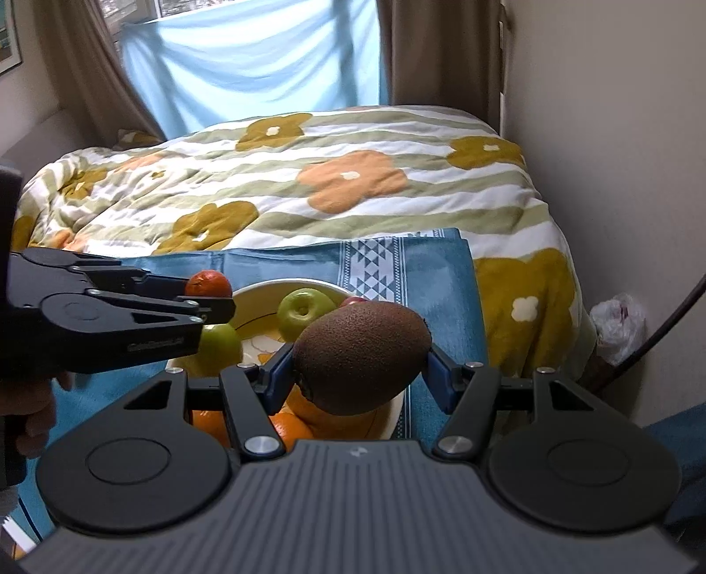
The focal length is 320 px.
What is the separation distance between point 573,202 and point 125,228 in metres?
1.338

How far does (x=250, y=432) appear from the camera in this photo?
0.062 metres

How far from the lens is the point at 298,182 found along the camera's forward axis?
0.830 metres

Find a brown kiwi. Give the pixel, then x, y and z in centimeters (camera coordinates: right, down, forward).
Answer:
(362, 357), at (0.2, 3.1, 11.8)

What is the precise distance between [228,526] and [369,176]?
32.89 inches

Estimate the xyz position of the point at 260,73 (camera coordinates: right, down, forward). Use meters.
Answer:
(-0.454, -0.926, 1.297)

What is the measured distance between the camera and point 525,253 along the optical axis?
560 millimetres

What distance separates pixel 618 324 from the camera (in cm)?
53.3

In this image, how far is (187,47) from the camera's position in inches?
45.27

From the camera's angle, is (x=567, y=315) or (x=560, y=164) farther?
(x=560, y=164)

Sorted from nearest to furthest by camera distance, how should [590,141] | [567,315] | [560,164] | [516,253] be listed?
[567,315] → [516,253] → [590,141] → [560,164]

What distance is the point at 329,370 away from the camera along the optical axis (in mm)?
117

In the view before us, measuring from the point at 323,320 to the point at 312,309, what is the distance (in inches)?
4.84

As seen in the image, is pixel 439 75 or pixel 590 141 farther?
pixel 439 75

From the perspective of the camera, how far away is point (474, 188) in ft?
2.378

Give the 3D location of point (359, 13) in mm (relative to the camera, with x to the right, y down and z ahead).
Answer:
(10, -1125, 1111)

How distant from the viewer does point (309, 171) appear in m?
0.862

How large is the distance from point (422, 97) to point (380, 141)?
49.7 centimetres
